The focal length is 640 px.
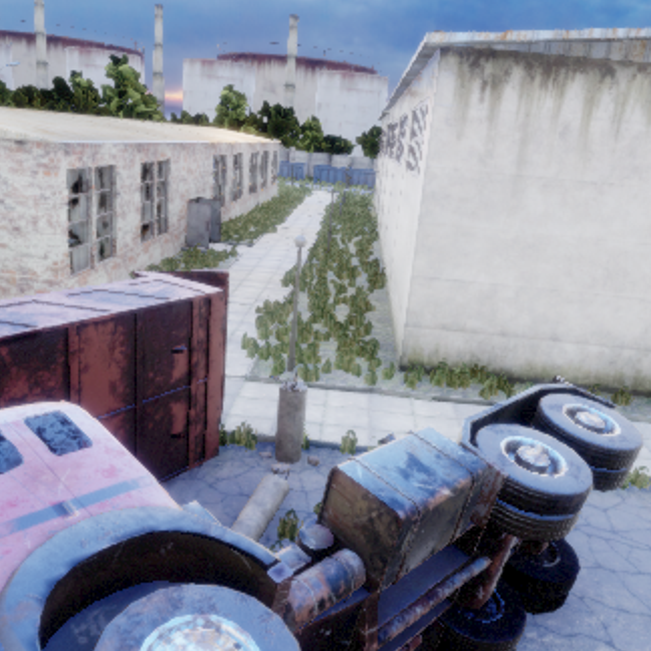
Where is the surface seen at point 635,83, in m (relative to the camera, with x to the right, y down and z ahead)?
(7.12, -5.54, 14.86)

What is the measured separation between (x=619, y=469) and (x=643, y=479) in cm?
509

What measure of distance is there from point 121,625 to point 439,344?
44.9ft

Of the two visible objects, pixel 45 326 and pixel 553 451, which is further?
pixel 45 326

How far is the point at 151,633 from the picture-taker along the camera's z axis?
3.86m

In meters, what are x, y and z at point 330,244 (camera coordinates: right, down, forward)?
(0.27, -4.26, 34.11)

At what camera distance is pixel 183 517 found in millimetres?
4629

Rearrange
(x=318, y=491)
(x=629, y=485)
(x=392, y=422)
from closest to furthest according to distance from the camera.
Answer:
(x=318, y=491)
(x=629, y=485)
(x=392, y=422)

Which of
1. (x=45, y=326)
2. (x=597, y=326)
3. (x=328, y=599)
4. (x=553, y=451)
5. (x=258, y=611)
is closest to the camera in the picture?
(x=258, y=611)

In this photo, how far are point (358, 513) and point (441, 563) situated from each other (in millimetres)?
2009

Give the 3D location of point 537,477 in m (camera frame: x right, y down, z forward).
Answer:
(2.15, 1.54, 6.46)

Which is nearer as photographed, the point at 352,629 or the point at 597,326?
the point at 352,629

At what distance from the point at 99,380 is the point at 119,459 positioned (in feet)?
13.7

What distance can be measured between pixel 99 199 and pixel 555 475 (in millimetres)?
26710

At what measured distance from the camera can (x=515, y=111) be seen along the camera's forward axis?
49.8 ft

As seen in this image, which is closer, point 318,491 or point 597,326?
point 318,491

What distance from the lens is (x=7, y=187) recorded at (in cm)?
1757

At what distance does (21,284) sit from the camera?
1829cm

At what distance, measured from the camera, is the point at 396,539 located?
5132 mm

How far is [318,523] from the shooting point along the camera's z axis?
5.77 m

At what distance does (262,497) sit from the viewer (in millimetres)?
9804

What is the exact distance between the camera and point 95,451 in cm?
519

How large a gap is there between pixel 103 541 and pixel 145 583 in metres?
0.63
